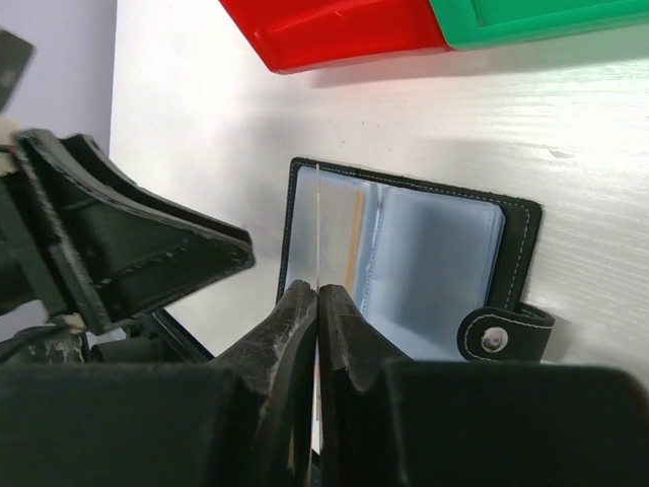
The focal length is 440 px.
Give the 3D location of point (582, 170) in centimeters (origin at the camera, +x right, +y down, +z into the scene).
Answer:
(9.6, -2.7, 16.0)

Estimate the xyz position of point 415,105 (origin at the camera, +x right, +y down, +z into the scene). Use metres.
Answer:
(0.045, -0.069, 0.216)

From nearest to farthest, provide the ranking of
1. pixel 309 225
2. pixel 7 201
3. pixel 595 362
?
1. pixel 595 362
2. pixel 7 201
3. pixel 309 225

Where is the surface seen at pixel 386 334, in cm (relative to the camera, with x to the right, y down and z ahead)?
(3.2, 4.7, 22.6)

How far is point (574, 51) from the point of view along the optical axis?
0.161 m

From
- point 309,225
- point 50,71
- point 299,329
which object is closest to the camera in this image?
point 299,329

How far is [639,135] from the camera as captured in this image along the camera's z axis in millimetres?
147

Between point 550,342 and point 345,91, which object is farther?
point 345,91

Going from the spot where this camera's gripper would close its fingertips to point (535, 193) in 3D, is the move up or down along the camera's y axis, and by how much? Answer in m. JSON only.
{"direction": "up", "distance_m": 0.038}

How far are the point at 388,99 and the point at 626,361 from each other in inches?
6.18

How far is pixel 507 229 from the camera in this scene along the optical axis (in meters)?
0.179

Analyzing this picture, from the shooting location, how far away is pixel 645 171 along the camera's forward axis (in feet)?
0.479

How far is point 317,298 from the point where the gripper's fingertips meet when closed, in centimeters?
1.6

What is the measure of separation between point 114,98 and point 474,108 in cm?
51.9

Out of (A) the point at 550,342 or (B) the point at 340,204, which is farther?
(B) the point at 340,204

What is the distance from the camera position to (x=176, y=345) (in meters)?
0.424

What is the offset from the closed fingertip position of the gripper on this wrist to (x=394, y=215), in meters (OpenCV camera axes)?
(0.037, -0.032, 0.069)

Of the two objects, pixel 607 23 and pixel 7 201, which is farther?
pixel 7 201

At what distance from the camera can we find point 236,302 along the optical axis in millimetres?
348

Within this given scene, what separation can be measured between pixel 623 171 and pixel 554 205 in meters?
0.025

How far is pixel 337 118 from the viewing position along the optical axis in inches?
10.14

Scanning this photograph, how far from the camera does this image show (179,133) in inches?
16.54

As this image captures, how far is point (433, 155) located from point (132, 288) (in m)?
0.166

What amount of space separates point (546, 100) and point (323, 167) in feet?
0.418

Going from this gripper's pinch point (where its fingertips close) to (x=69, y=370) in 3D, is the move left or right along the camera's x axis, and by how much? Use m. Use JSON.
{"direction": "left", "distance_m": 0.018}

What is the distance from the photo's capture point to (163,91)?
1.459 ft

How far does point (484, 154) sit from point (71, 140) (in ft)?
0.714
